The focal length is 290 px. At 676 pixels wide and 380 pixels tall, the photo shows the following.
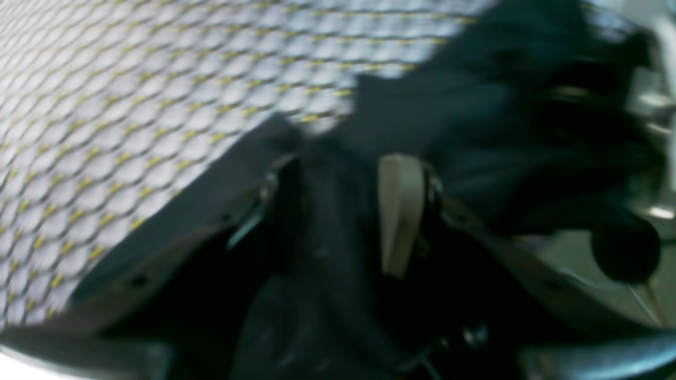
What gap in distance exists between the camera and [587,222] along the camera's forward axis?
0.148 metres

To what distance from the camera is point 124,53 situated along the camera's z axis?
10.60 inches

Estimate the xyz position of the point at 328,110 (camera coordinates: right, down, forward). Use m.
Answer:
(-0.012, -0.068, 0.238)

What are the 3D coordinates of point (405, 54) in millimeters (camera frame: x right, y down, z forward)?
(53, -119, 244)

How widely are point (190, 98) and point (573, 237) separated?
0.987ft

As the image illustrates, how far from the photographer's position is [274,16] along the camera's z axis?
10.51 inches

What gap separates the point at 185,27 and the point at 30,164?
0.614ft

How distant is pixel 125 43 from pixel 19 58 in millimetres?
114

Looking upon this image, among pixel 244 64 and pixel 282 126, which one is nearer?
pixel 282 126

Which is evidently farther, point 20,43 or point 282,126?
point 20,43

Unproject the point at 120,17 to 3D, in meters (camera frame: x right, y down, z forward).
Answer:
(-0.219, -0.172, 0.277)

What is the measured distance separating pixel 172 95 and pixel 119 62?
0.226 ft

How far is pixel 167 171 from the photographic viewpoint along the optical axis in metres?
0.244

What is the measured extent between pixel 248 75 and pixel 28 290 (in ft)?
0.841

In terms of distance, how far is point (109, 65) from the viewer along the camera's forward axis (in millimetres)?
268

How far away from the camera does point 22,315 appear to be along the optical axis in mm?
228

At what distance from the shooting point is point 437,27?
9.87 inches

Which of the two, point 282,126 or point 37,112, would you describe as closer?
point 282,126

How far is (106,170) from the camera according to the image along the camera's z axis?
24.8 centimetres

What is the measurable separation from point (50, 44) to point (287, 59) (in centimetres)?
24.4

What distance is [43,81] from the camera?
0.886ft
